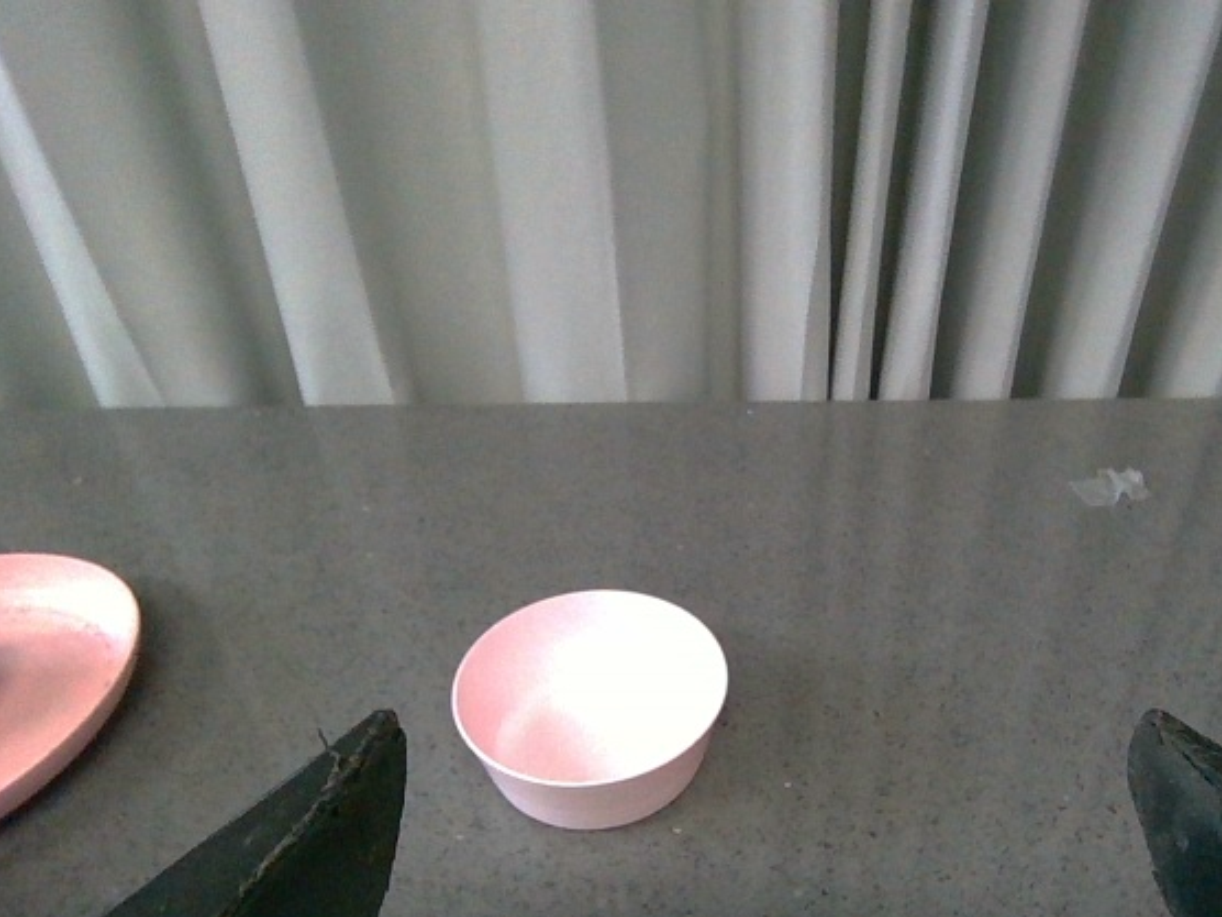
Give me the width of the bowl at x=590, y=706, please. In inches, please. roughly 4.6 in
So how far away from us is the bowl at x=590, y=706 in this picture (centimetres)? roughly 41.9 cm
